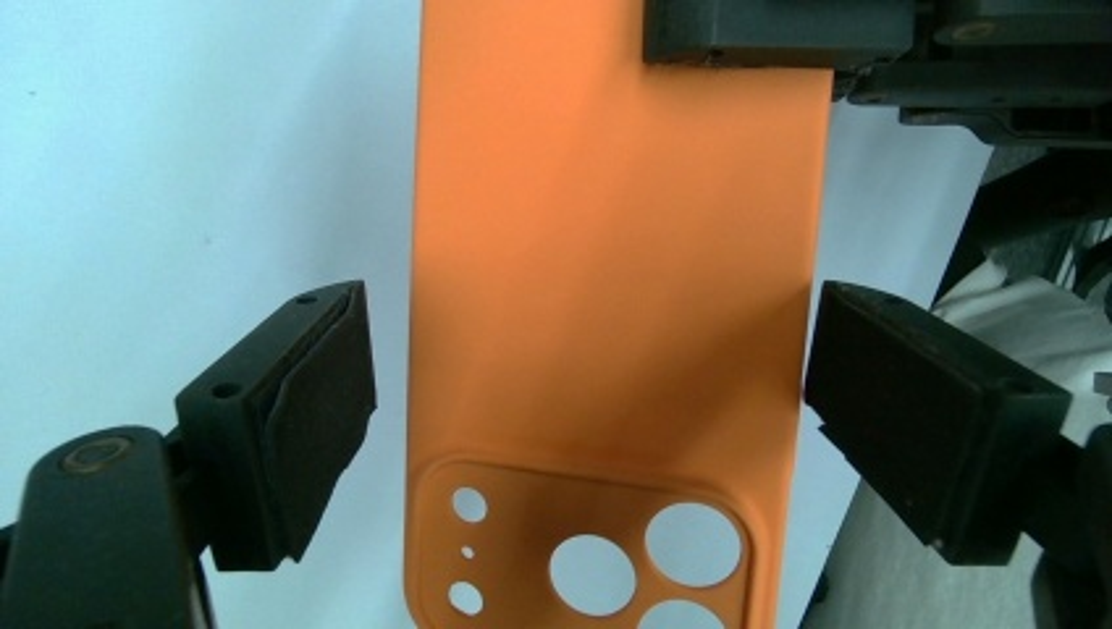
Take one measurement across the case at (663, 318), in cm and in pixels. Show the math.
Real size ≈ 6.9 cm
Opposite edges: (414, 310), (807, 324)
Size in the image = √((807 - 414)² + (324 - 310)²) = 393 px
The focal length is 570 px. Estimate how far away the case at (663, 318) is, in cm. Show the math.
Depth = focal length · real size / size in the image = 570 · 6.9 / 393 = 10.0 cm
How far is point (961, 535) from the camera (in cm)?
6.1
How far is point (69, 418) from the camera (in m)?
0.173
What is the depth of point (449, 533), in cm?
10.3
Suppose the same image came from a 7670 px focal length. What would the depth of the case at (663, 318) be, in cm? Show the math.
Depth = focal length · real size / size in the image = 7670 · 6.9 / 393 = 134.7 cm
